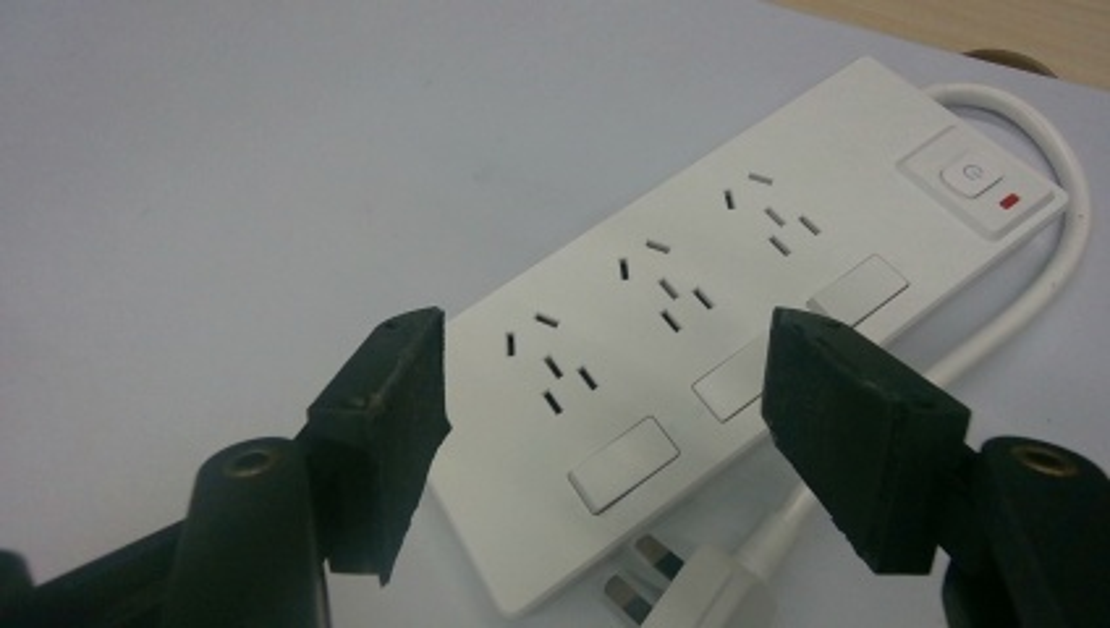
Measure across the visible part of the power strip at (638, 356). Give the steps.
Actual span ≈ 20.7 cm
Endpoints: (442, 501), (959, 121)
Span in the image = √((959 − 442)² + (501 − 121)²) = 642 px
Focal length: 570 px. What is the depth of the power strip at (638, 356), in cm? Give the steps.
Distance from the camera = focal length × actual span ÷ span in the image = 570 × 20.7 ÷ 642 = 18.4 cm
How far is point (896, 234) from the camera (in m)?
0.177
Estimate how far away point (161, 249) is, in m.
0.244
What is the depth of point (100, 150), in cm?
27.6
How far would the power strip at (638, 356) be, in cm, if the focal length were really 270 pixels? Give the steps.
Distance from the camera = focal length × actual span ÷ span in the image = 270 × 20.7 ÷ 642 = 8.7 cm
